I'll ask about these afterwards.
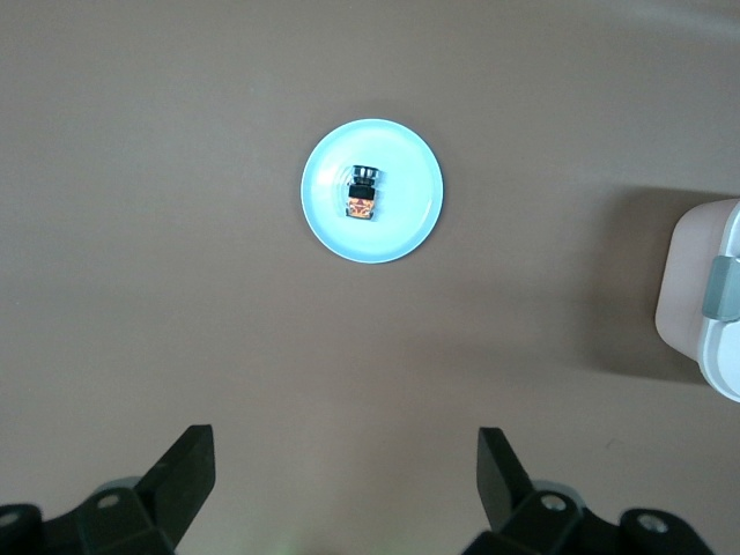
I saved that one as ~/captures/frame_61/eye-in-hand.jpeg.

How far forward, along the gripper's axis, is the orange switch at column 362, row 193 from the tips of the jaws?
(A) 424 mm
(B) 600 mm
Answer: A
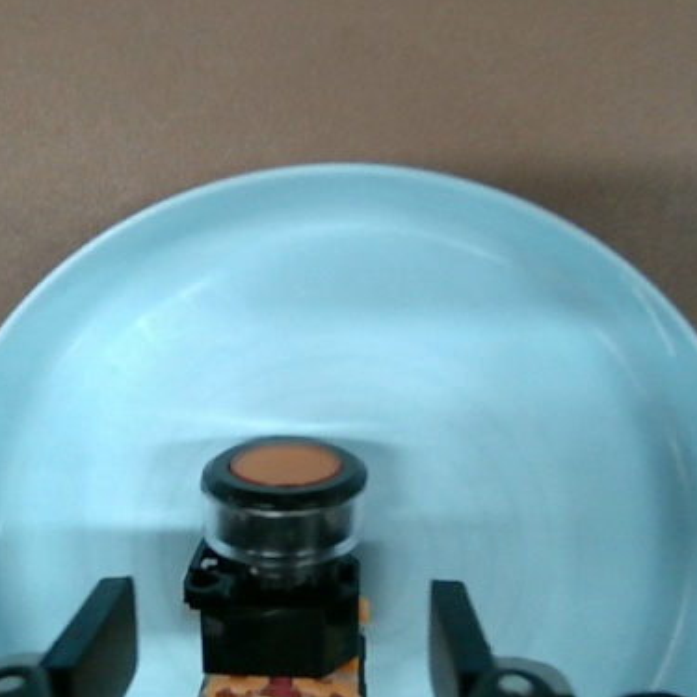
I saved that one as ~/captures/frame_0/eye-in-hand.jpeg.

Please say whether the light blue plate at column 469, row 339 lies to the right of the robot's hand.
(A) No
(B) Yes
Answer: B
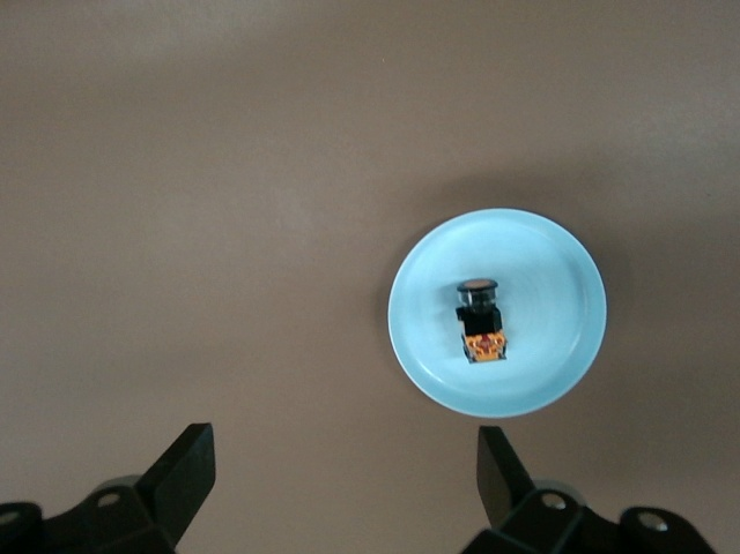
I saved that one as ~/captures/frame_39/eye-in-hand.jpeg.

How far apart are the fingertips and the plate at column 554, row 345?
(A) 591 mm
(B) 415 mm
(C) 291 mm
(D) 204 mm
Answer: C
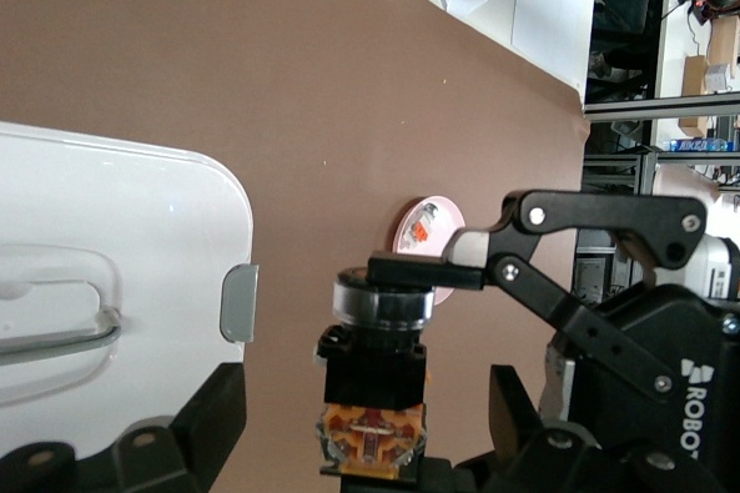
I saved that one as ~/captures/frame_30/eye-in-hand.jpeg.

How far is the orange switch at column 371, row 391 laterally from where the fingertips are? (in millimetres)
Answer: right by 2 mm
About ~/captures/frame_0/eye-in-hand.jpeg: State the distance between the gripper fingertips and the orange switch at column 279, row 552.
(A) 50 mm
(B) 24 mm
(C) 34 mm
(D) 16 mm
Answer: C
